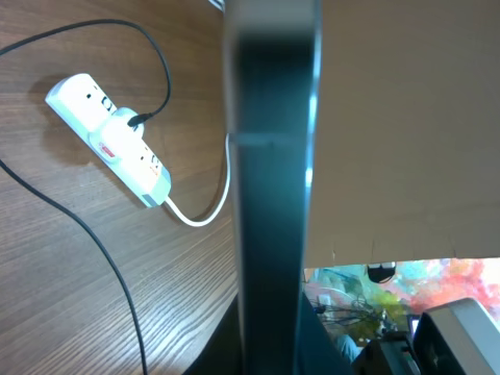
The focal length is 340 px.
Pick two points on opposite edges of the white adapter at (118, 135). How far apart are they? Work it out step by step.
Physical span ≈ 20.5 cm
Edges: (63, 79), (169, 188)
Span in pixels = sqrt((169 - 63)^2 + (188 - 79)^2) = 152 px
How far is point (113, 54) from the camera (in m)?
0.497
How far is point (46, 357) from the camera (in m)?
0.360
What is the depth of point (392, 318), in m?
2.346
